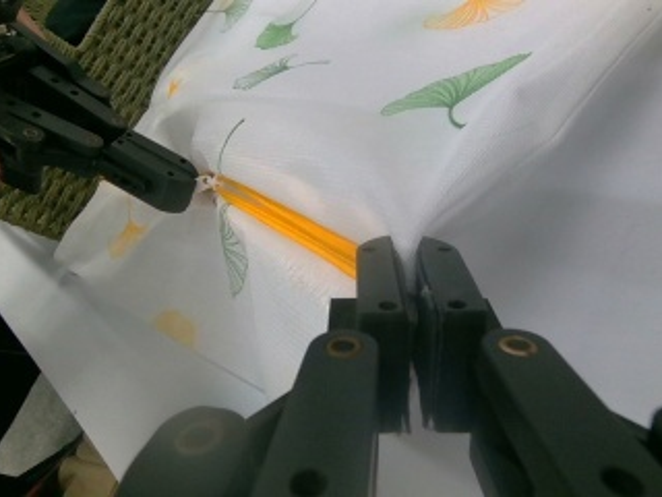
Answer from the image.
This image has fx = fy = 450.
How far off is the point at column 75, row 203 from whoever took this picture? 40.6 centimeters
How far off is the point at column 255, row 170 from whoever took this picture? 19.4 centimeters
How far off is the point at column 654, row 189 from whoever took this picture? 14.8 centimeters
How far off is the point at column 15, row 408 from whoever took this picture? 162.0 centimeters
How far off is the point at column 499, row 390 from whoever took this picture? 6.1 centimeters
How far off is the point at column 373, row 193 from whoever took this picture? 14.8 centimeters
